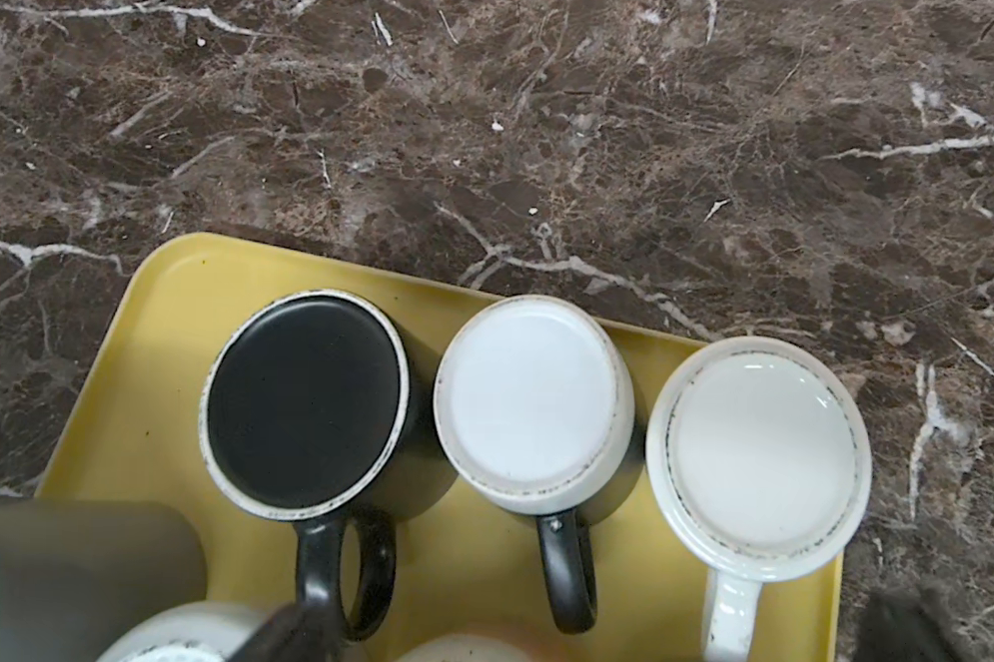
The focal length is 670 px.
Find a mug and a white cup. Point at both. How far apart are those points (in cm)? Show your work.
Mug: at (539, 433), depth ≈ 23.2 cm
White cup: at (759, 441), depth ≈ 24.4 cm
Difference across the image ≈ 7.9 cm
Depth difference = 24.4 - 23.2 = 1.2 cm
Distance = sqrt(difference across the image^2 + depth difference^2) = sqrt(7.9^2 + 1.2^2) = 8.0 cm
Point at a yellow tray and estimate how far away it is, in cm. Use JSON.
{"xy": [207, 279], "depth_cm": 37.0}
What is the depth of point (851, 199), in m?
0.367
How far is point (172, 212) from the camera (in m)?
0.391
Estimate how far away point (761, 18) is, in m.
0.411
